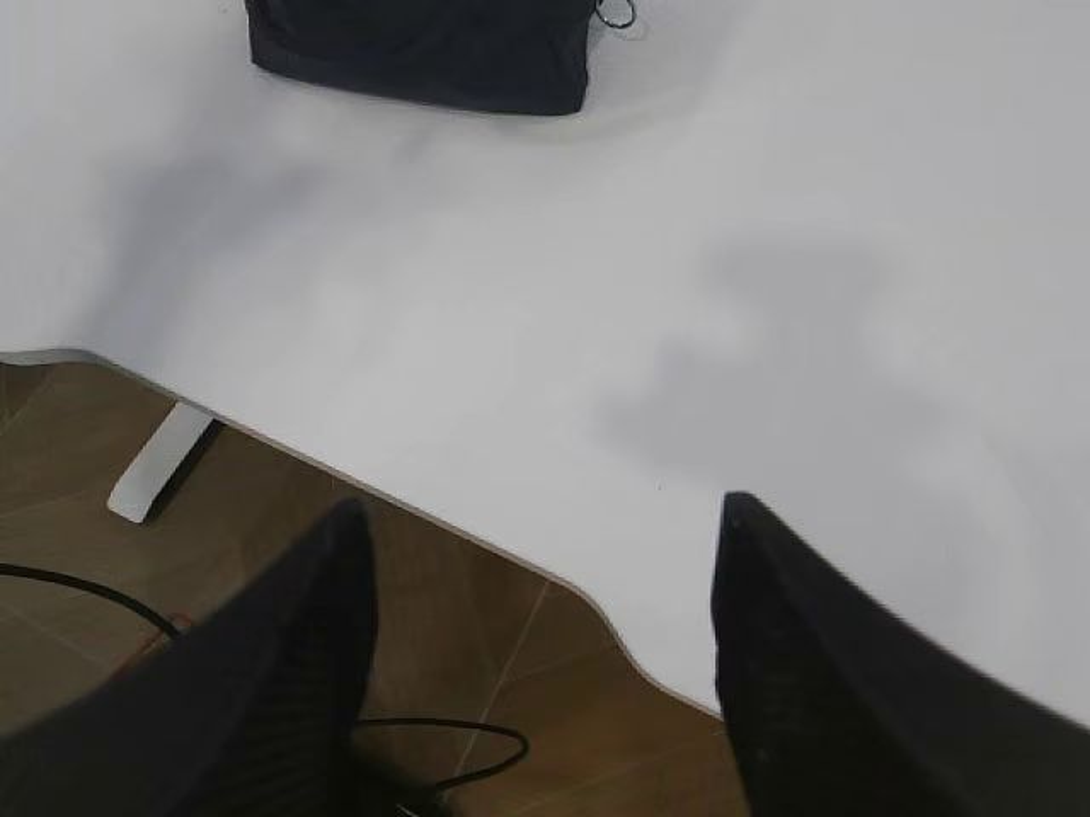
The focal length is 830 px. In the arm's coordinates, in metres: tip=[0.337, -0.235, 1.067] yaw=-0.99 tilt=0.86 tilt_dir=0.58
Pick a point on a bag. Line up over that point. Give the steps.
Bag: pixel (474, 55)
Where the gripper would land: (526, 743)
Gap right in the image ≈ -0.030 m
Gap up in the image ≈ 0.358 m
Image right, in the arm's axes = (cos(yaw), sin(yaw)) = (cos(-0.99), sin(-0.99)) = (0.549, -0.836)
Image up, in the arm's axes = (-sin(yaw), cos(yaw)) = (0.836, 0.549)
Move = gap right × image right + gap up × image up = -0.030 × (0.549, -0.836) + 0.358 × (0.836, 0.549) = (0.283, 0.222) m
Target = tip + move = (0.337, -0.235) + (0.283, 0.222) = (0.620, -0.013) m
Distance to move = √(0.283² + 0.222²) = 0.360 m
Lined up before the move (within 0.02 m)? 0.360 ≥ 0.02, so no
